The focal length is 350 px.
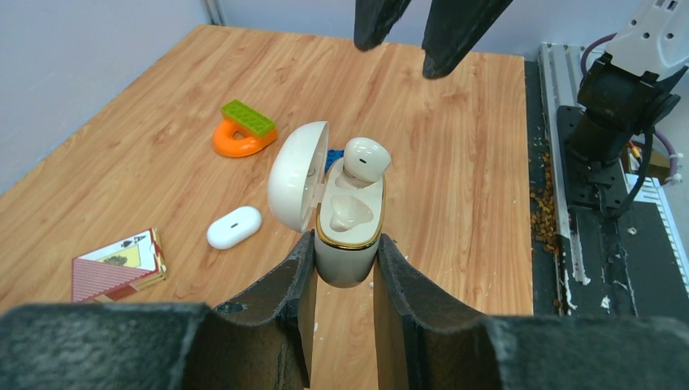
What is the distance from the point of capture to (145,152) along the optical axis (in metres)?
0.536

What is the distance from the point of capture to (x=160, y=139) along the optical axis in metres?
0.553

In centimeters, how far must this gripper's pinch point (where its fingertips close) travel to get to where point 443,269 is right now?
27.3

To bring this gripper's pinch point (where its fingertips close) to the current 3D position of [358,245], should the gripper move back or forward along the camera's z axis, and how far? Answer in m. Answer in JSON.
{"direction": "back", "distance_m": 0.040}

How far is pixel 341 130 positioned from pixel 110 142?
370 mm

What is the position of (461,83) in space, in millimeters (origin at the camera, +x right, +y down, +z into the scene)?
(194, -203, 617)

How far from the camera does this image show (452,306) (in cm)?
7.8

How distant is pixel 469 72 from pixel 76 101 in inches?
26.49

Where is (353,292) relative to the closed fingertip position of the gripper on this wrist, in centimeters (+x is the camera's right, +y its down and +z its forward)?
(0.5, 8.4, 23.2)

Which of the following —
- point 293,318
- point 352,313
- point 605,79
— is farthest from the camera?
point 605,79

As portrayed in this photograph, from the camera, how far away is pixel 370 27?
10.6 cm

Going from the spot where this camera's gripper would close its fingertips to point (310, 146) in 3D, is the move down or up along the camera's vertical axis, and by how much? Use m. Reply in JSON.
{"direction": "up", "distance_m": 0.034}

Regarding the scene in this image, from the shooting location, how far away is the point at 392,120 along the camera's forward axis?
56.0 cm

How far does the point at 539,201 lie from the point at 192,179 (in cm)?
47.7

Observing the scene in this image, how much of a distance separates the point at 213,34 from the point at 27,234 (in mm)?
532

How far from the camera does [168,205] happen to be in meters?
0.468

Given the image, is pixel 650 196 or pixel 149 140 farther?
pixel 149 140

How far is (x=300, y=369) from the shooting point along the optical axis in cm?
8.4

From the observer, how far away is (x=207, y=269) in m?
0.405

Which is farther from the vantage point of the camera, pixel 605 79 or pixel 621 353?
pixel 605 79

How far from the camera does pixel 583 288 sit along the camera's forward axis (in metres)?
0.373

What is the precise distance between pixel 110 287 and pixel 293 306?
0.390 metres

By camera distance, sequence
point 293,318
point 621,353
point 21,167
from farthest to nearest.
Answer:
point 21,167
point 293,318
point 621,353

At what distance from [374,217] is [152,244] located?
0.375 metres

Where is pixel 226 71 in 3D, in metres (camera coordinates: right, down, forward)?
(-0.239, -0.244, 0.671)

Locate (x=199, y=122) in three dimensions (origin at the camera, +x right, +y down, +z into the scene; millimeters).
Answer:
(-250, -125, 577)
